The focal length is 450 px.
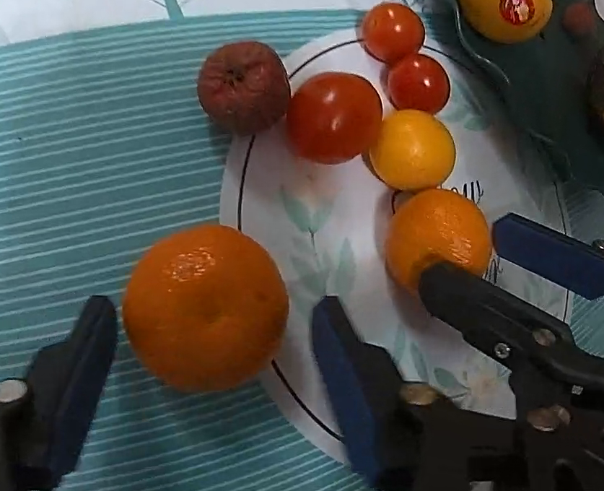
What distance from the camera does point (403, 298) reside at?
17.1 cm

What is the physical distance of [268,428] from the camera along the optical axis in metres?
0.142

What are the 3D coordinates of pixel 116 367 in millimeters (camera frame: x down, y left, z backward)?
(39, 56, -126)

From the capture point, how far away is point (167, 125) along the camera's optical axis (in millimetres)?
146

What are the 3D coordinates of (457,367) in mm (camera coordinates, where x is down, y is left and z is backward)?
(52, -68, -177)

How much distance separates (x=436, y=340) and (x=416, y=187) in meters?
0.062

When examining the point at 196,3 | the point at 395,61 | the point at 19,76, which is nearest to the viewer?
the point at 19,76

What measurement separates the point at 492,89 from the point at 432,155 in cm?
10.3

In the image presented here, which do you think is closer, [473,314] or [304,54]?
[473,314]

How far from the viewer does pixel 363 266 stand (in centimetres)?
16.6

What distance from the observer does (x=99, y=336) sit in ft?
0.306

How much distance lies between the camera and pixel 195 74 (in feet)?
0.505

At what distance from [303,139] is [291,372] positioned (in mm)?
79

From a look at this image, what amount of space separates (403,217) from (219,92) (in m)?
0.075

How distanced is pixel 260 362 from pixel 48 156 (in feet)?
0.312

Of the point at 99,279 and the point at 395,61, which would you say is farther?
the point at 395,61

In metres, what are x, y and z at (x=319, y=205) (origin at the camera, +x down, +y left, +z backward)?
(-0.015, -0.006, -0.164)

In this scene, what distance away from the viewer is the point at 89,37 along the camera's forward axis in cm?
14.0

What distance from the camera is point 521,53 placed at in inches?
9.18

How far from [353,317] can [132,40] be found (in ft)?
0.436

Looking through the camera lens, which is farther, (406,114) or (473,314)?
(406,114)

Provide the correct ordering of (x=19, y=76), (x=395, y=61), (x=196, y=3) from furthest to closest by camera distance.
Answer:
(x=395, y=61) > (x=196, y=3) > (x=19, y=76)

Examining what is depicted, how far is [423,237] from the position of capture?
0.484 feet
